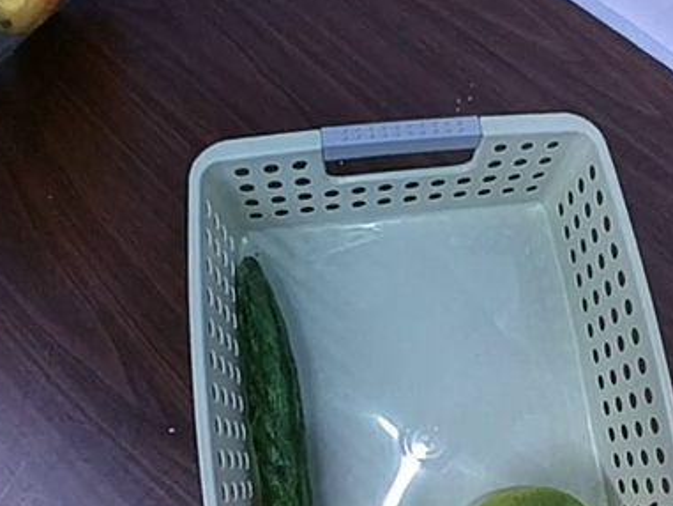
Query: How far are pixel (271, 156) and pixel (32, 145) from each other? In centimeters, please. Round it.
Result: 22 cm
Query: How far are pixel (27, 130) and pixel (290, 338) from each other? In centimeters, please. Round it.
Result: 25 cm
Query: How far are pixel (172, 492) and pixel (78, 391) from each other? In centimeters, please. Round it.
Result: 8 cm
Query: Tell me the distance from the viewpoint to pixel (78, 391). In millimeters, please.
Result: 328 mm
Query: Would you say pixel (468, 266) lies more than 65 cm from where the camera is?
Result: no
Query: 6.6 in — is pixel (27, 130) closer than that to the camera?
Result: no
